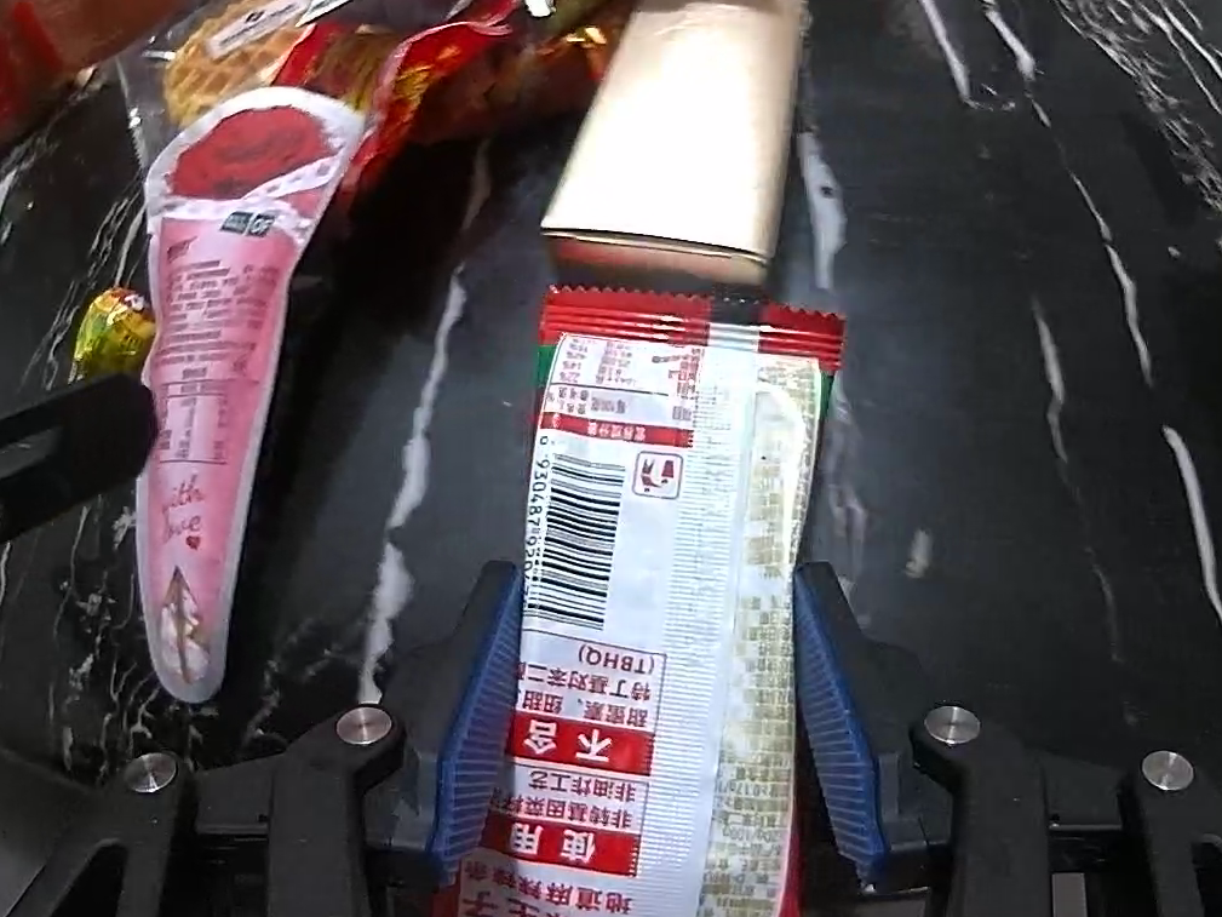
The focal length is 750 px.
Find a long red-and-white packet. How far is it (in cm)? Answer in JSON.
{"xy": [239, 193], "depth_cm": 17.0}
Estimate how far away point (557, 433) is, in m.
0.130
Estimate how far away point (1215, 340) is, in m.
0.165
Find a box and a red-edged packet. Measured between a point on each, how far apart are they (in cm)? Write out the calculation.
Box: at (676, 171), depth ~ 15.0 cm
Red-edged packet: at (629, 882), depth ~ 9.5 cm
Offset across the image ~ 12.0 cm
Depth offset = 15.0 - 9.5 = 5.5 cm
Total distance = sqrt(offset across the image**2 + depth offset**2) = sqrt(12.0**2 + 5.5**2) = 13.2 cm
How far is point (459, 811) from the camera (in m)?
0.071
